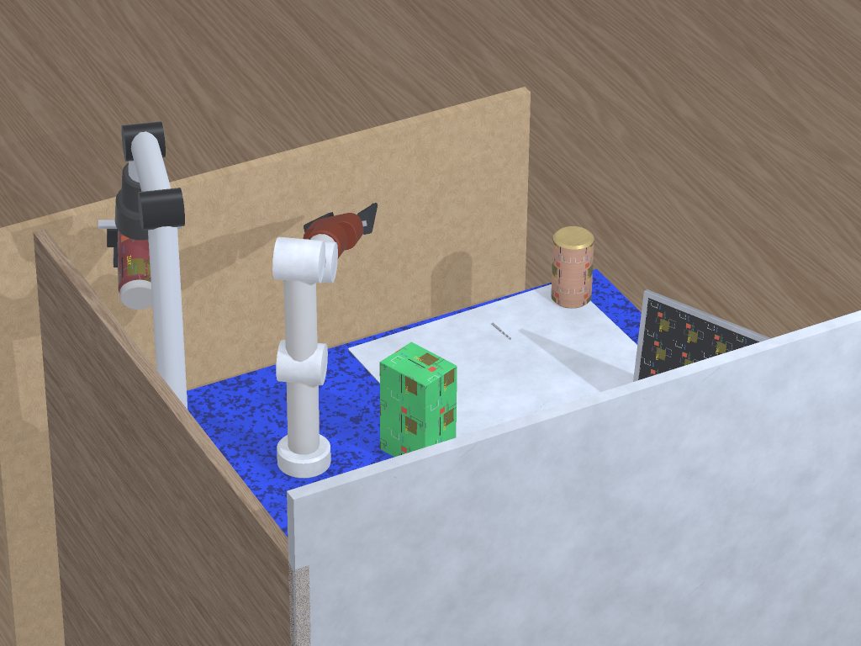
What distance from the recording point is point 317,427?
4.823 metres

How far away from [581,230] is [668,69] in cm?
221.7

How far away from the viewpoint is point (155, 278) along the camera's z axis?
454.1 centimetres

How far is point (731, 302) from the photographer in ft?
21.540

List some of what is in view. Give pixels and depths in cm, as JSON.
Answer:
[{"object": "can", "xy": [572, 267], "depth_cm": 516.5}]

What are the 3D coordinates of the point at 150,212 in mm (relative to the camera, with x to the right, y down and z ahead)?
(-391, -154, 4473)

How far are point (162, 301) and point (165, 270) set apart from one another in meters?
0.051

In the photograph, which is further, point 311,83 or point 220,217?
point 311,83

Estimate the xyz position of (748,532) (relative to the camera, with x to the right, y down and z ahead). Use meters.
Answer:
(0.445, 0.294, 4.487)

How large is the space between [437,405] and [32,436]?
80.7cm

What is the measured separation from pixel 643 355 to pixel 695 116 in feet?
7.608

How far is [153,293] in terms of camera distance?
4560 mm

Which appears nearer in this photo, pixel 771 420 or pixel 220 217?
pixel 771 420

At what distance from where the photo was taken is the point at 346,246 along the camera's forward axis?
16.308 feet

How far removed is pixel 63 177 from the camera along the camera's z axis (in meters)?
6.939

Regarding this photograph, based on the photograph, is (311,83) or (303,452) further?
(311,83)

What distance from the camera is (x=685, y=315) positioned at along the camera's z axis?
15.890 ft

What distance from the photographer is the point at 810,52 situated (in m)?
7.403
